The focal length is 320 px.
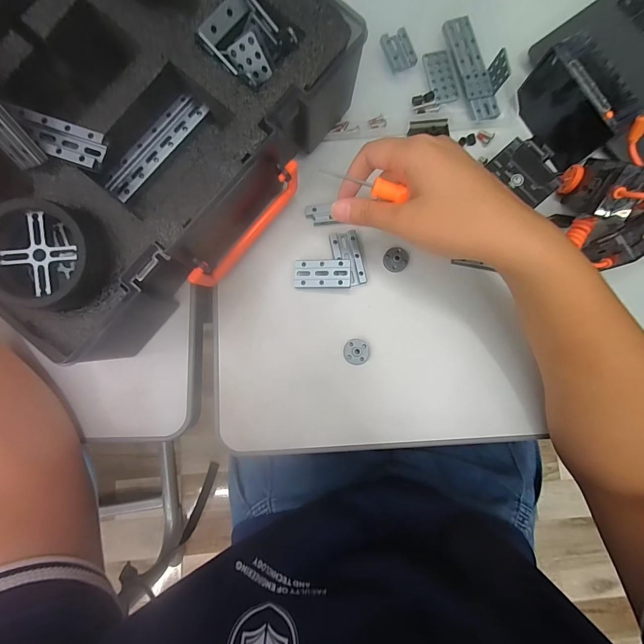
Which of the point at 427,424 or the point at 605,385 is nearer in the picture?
the point at 605,385

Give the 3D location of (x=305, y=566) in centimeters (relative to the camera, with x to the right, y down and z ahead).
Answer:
(-1.3, 18.8, 24.4)

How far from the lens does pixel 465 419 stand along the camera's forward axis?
271 mm

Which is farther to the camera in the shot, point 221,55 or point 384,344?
point 384,344

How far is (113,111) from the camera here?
213mm

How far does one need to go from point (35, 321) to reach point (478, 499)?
488 mm

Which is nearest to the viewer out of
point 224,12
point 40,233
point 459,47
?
point 40,233

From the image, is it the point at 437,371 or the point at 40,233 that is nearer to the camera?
the point at 40,233

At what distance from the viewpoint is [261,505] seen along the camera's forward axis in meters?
0.406

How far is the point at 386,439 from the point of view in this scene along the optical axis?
0.271m

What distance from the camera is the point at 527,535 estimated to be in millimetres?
405

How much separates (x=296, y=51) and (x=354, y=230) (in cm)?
12.9

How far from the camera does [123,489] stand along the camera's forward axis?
0.827 m

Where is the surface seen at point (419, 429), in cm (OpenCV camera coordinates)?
(8.2, 9.1, 26.9)

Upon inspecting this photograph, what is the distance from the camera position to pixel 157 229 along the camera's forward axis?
0.688ft

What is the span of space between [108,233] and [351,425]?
23.3 cm

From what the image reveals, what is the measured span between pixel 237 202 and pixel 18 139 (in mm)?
131

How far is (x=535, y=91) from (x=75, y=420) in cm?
50.9

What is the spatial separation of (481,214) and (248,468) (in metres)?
0.395

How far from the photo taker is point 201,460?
85.2 cm

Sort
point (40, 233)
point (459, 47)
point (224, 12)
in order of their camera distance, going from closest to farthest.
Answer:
point (40, 233)
point (224, 12)
point (459, 47)

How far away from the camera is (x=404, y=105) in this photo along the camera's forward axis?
295mm

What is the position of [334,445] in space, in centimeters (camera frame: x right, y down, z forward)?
(1.1, 10.7, 27.4)
